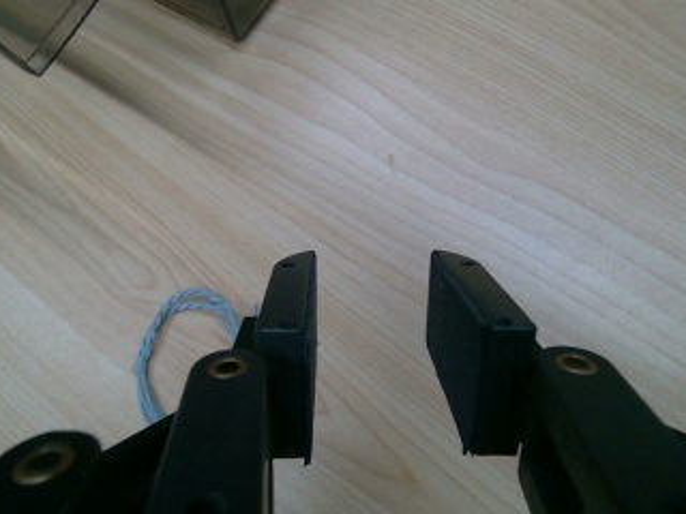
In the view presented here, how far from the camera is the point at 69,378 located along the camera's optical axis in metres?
0.190

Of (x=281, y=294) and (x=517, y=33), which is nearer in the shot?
(x=281, y=294)

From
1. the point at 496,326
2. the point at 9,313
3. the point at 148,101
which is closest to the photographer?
the point at 496,326

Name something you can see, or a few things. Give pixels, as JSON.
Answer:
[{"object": "cord", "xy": [151, 339]}]

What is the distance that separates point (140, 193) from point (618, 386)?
7.85 inches

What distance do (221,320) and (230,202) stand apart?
5.2 cm

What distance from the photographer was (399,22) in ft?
0.733

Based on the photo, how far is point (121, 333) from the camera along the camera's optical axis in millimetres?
193

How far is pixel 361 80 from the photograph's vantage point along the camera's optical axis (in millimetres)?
216

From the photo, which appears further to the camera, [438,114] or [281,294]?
[438,114]

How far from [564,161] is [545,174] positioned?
0.010 meters

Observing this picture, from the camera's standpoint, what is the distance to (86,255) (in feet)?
0.665

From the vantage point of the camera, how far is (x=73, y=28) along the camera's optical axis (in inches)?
6.10

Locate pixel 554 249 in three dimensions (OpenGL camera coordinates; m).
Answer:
(0.086, 0.003, -0.191)

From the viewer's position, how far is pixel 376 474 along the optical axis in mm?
174

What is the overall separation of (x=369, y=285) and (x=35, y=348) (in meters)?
0.144

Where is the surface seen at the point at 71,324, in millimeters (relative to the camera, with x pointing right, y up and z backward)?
(-116, -29, -195)

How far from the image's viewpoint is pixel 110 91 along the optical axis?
0.734 ft
